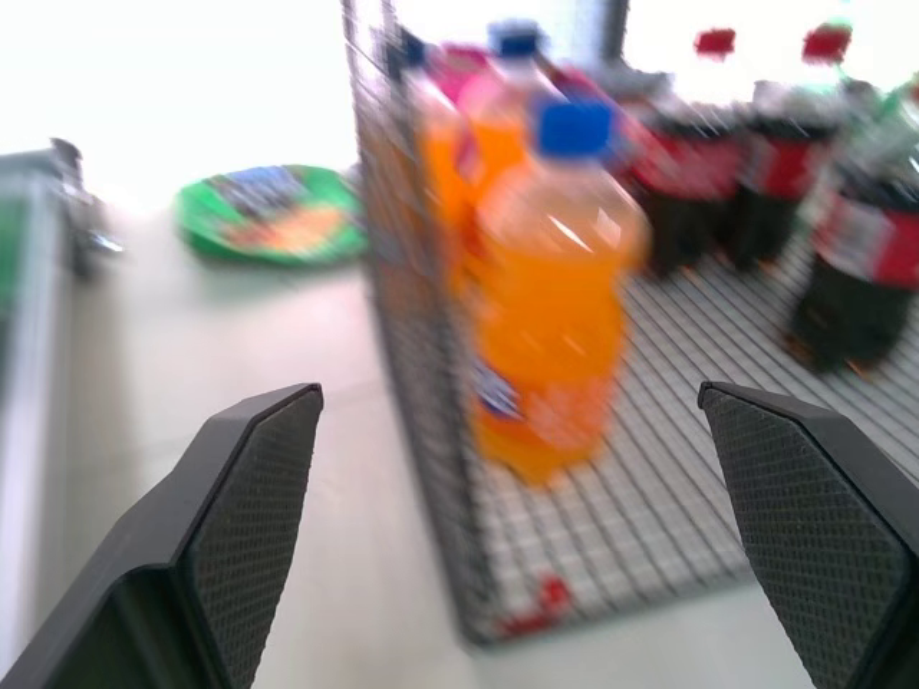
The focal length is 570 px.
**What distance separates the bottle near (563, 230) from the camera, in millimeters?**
192 mm.

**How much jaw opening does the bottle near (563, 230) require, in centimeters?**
5.1 cm.

